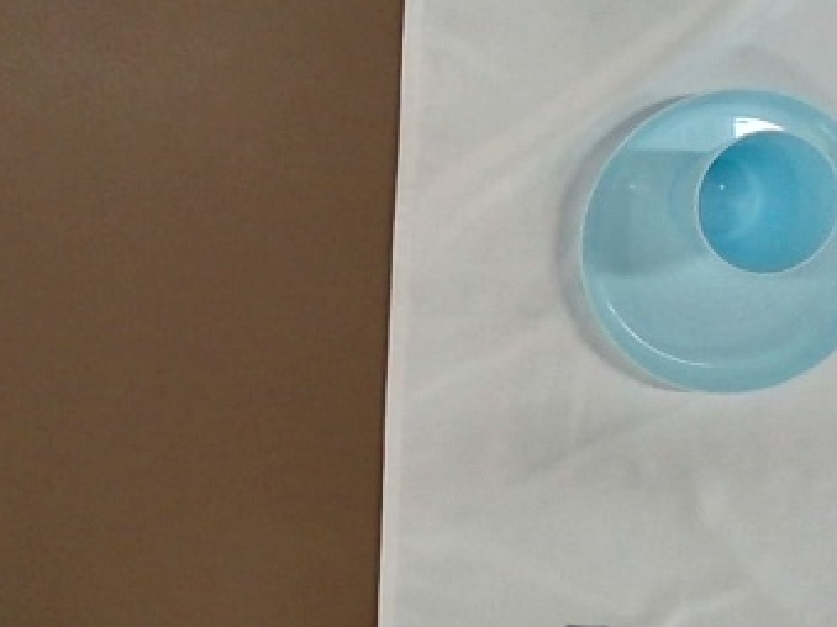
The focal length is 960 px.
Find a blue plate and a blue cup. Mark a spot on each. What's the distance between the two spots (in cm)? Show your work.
Blue plate: pixel (643, 294), depth: about 59.8 cm
Blue cup: pixel (764, 203), depth: about 57.9 cm
Gap in the image plane: about 8.8 cm
Depth gap = 59.8 - 57.9 = 1.9 cm
Distance = sqrt(gap in the image plane^2 + depth gap^2) = sqrt(8.8^2 + 1.9^2) = 9.0 cm
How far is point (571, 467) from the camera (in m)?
0.623
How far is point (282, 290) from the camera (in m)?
0.613
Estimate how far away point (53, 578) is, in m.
0.655
